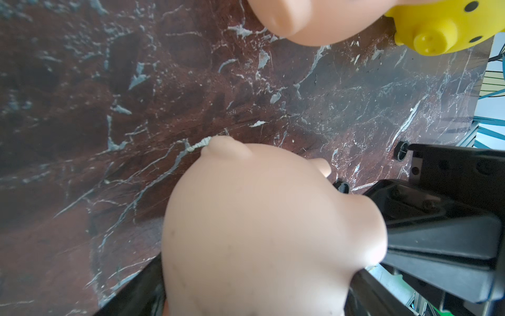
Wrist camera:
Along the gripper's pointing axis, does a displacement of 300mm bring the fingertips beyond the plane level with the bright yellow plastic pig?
Yes.
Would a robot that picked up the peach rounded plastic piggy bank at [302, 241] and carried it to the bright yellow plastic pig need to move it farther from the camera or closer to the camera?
Farther.
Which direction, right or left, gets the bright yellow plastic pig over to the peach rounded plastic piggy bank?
Left.
